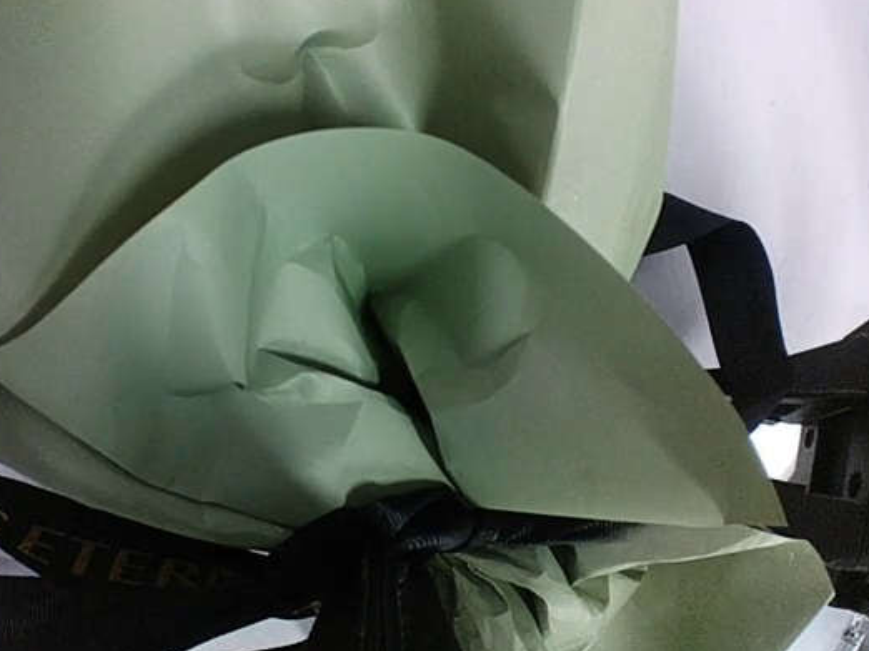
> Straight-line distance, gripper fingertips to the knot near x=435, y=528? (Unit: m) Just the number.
0.012
